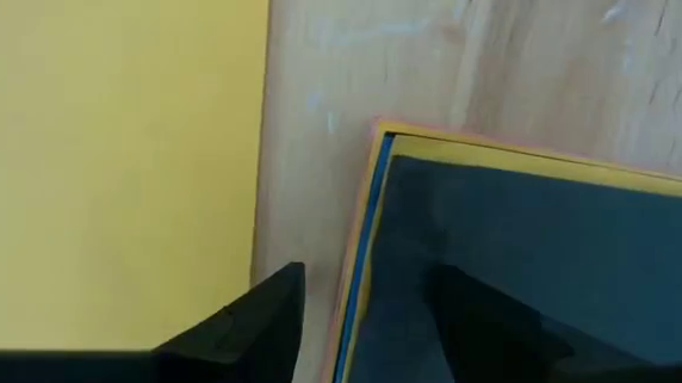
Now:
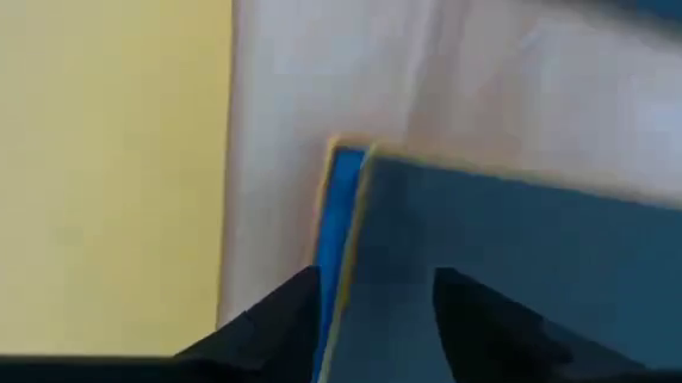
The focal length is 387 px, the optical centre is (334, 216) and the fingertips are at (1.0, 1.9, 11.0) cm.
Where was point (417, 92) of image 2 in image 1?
[483, 66]
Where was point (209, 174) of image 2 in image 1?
[241, 166]
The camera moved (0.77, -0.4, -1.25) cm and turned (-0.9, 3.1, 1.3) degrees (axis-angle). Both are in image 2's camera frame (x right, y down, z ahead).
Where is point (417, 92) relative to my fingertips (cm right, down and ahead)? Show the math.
Match in image 1: (483, 66)
Lens distortion: small
Without the rotation = (483, 66) rotated by (0.9, -3.1, -1.3) degrees = (457, 59)
Shift in x = 457 - 417 = 40 px
Pixels from centre = 457 - 334 = 123 px
Depth = (focal length * move right - pixels from centre * move ahead) / shift = (387 * 0.77 - 123 * (-1.25)) / 40 = (297.99 - (-153.75)) / 40 = 451.74 / 40 = 11.3 cm
Right of the camera = (x - centre x) * depth / focal length = (417 - 334) * 11.3 / 387 = 2.4 cm
Down from the camera = (y - centre y) * depth / focal length = (92 - 216) * 11.3 / 387 = -3.6 cm
From the fingertips = (right, down, depth) - fingertips = (2.4, -3.6, 11.3) - (1.0, 1.9, 11.0) = (1.4, -5.5, 0.3) cm
Between the fingers? no
